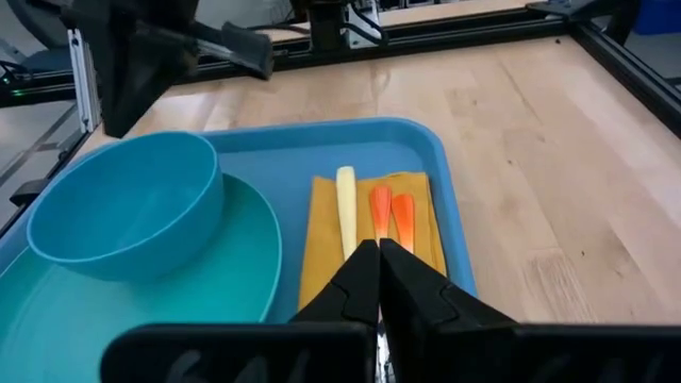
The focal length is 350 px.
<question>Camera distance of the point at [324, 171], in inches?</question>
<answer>14.9 in, roughly.</answer>
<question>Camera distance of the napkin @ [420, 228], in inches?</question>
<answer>11.9 in, roughly.</answer>
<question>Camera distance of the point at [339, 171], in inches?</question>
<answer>14.1 in, roughly.</answer>
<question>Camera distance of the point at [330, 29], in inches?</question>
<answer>20.4 in, roughly.</answer>
